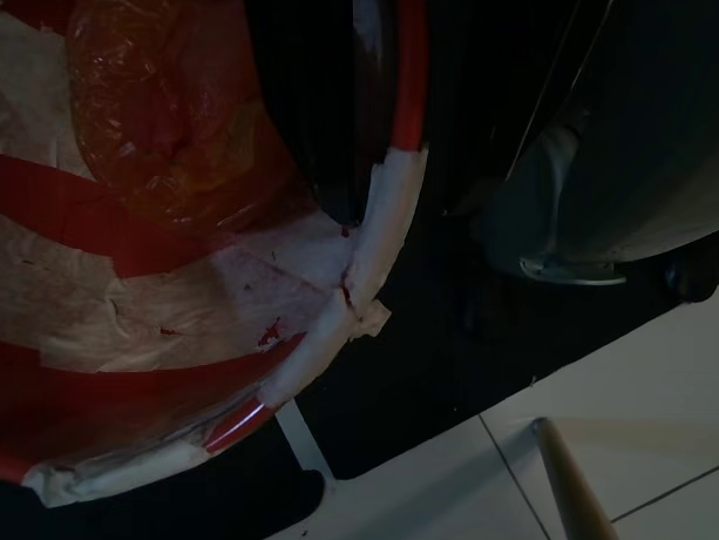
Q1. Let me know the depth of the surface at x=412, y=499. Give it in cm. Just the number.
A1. 64.8

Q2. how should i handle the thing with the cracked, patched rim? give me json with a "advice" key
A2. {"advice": "hold it gently by an unbroken part of the rim and don't pull on the crack or the loose tape"}

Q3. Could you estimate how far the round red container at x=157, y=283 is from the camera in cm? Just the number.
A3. 15.4

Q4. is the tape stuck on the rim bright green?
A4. no, it's whitish

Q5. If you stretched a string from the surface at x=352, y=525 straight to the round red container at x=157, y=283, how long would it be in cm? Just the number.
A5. 60.0

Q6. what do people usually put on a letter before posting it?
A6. a stamp

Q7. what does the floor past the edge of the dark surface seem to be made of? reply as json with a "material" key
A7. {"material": "pale tiles"}

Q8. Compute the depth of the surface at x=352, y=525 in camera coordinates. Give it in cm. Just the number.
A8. 64.5

